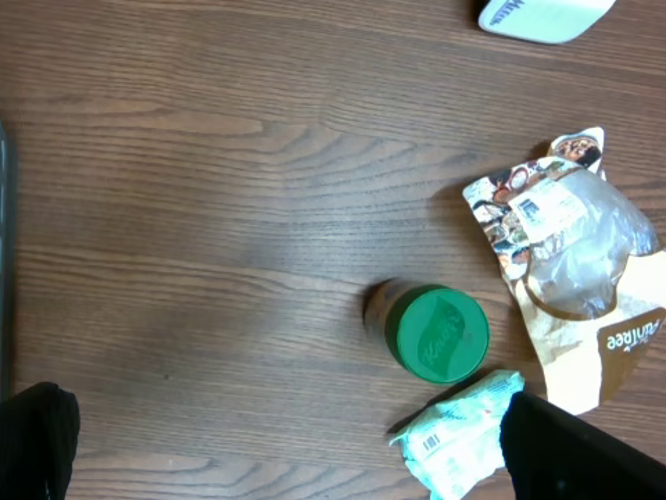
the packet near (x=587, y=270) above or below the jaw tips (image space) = Above.
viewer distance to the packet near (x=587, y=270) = 358 mm.
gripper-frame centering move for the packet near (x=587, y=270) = 241 mm to the right, then 99 mm down.
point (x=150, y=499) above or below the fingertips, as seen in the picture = Below.
